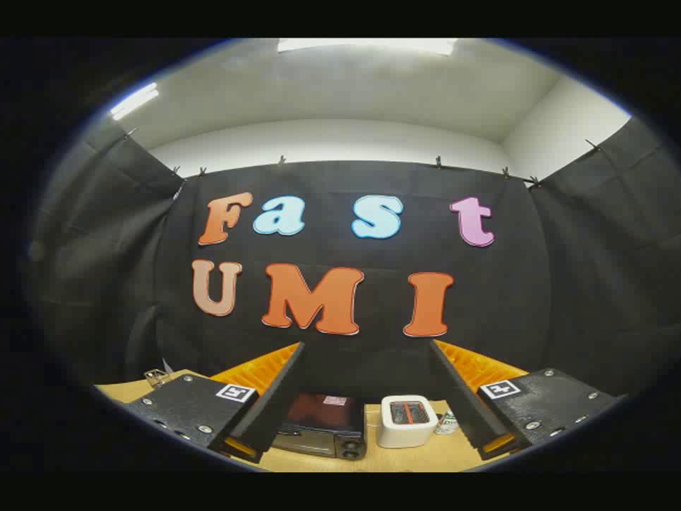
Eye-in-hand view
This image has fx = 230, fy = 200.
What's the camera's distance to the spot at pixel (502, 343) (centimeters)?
67.2 centimeters
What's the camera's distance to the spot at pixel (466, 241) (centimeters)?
79.0 centimeters
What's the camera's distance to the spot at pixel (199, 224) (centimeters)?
97.0 centimeters
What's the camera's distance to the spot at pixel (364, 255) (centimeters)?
81.6 centimeters
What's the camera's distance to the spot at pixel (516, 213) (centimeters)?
80.4 centimeters
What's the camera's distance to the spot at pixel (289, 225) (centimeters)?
88.6 centimeters
